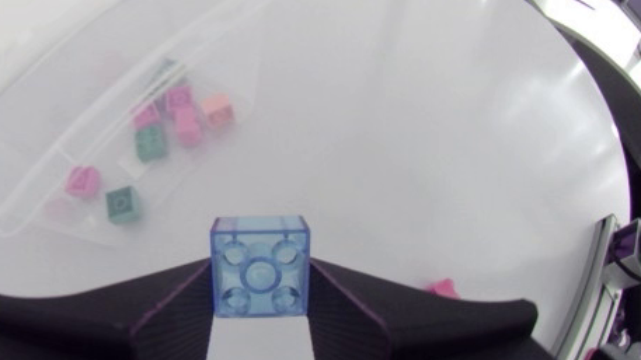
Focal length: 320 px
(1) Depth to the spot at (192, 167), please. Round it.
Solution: 0.32 meters
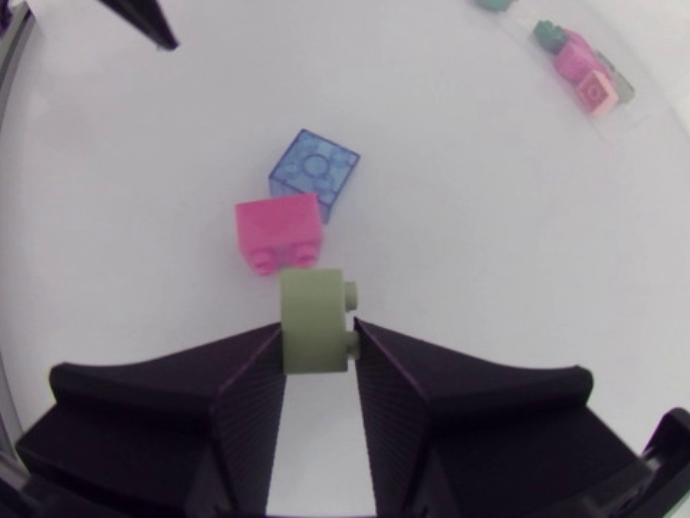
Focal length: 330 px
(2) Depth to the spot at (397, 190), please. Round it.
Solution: 0.17 meters
